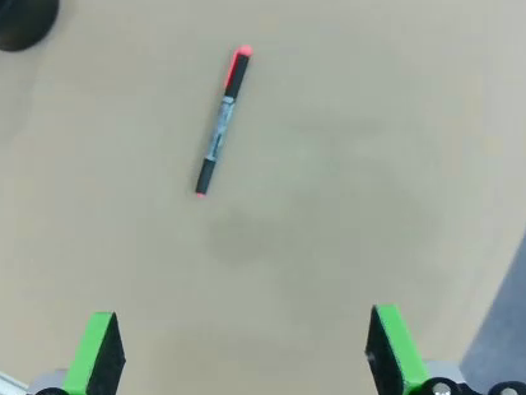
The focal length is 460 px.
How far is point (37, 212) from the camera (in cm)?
39.5
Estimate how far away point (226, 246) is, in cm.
40.9
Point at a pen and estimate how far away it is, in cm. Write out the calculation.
Position in the image: (242, 55)
Endpoints: (197, 194), (245, 46)
Span in the image = sqrt((245 - 197)^2 + (194 - 46)^2) = 156 px
True span ≈ 13.3 cm
Depth = focal length * true span / span in the image = 460 * 13.3 / 156 = 39.2 cm
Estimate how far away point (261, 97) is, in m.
0.40
